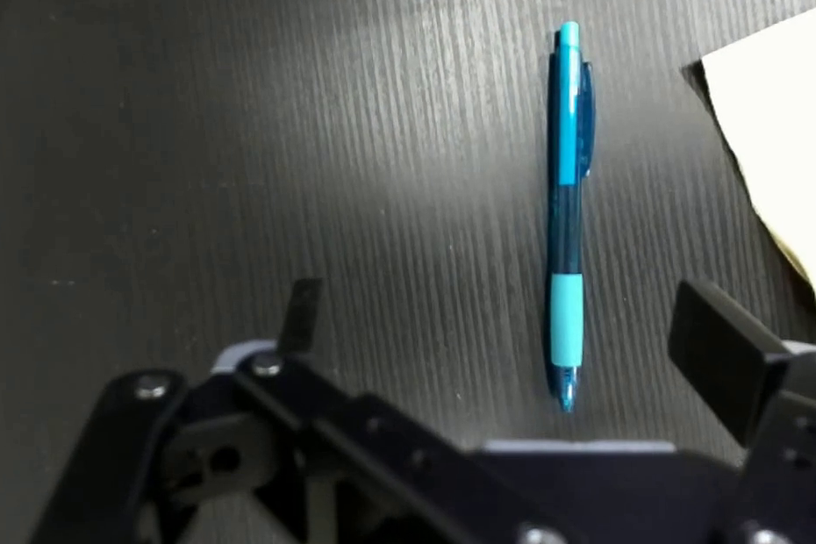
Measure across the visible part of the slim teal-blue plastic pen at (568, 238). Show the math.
Actual size ≈ 13.8 cm
Opposite edges: (565, 411), (572, 22)
Apparent size = sqrt((572 - 565)^2 + (411 - 22)^2) = 389 px
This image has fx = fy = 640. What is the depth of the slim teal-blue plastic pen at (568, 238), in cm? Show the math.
Distance from the camera = focal length * actual size / apparent size = 640 * 13.8 / 389 = 22.7 cm
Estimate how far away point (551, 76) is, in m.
0.230
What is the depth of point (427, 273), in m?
0.228
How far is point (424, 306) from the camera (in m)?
0.228
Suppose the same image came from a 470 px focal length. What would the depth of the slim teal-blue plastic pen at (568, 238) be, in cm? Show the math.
Distance from the camera = focal length * actual size / apparent size = 470 * 13.8 / 389 = 16.7 cm
